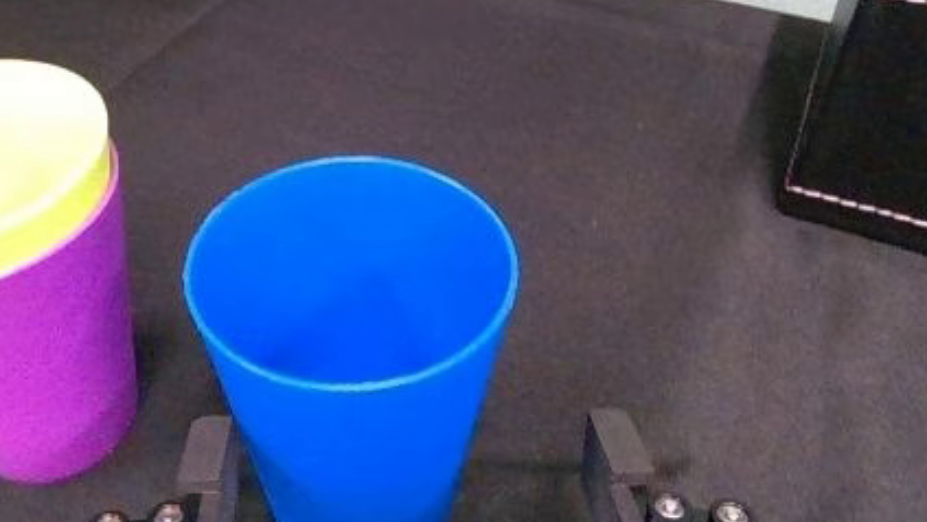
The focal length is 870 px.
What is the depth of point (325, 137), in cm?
33.6
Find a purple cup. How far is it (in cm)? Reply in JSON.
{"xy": [23, 354], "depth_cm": 18.2}
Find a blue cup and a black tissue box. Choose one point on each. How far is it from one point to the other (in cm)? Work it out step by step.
Blue cup: at (349, 281), depth ≈ 20.7 cm
Black tissue box: at (923, 130), depth ≈ 25.7 cm
Difference across the image ≈ 17.6 cm
Depth difference = 25.7 − 20.7 = 5.0 cm
Total distance = √(difference across the image² + depth difference²) = √(17.6² + 5.0²) = 18.3 cm
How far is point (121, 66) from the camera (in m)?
0.379
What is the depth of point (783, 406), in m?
0.236
